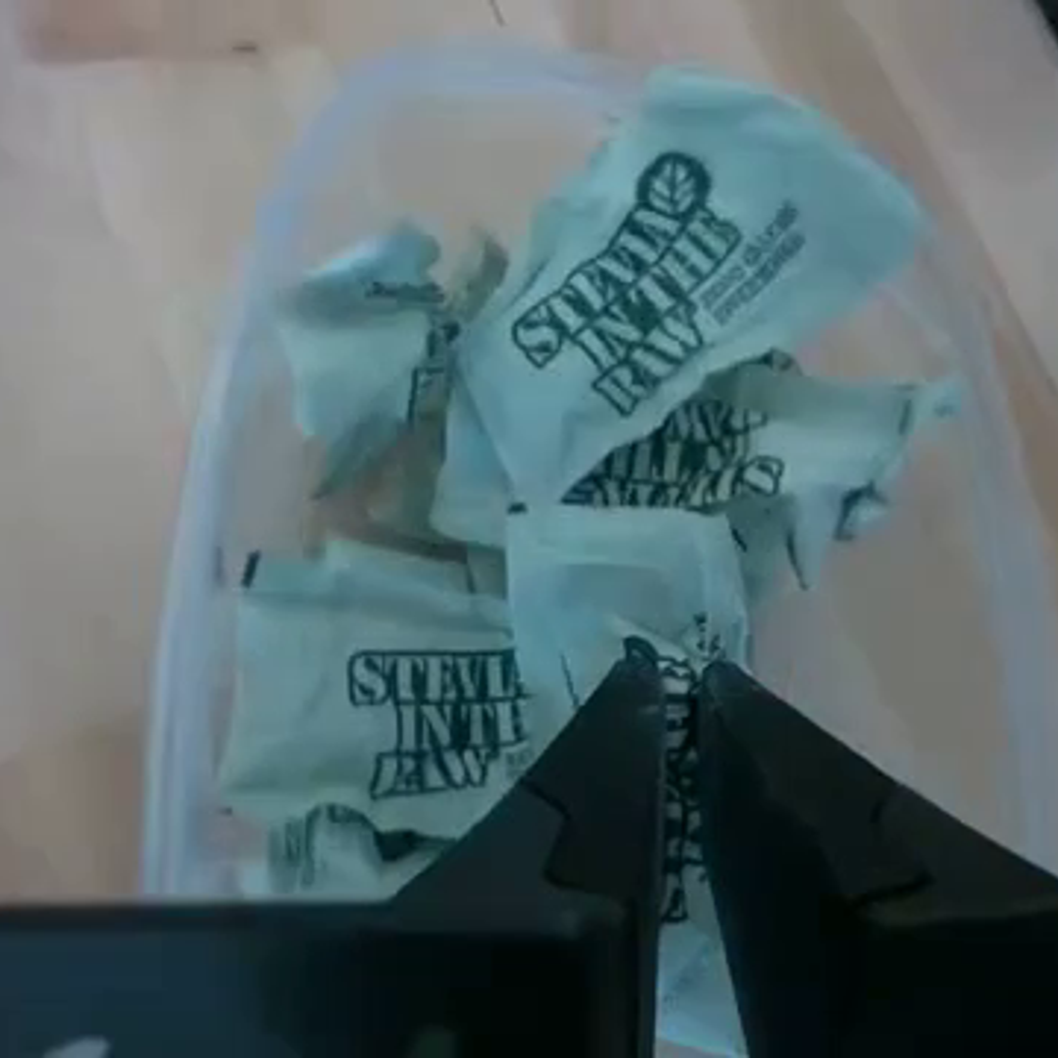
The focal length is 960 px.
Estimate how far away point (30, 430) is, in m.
0.12
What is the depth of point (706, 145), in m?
0.11
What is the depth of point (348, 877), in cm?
10.0
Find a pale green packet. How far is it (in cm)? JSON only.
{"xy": [733, 224], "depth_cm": 11.2}
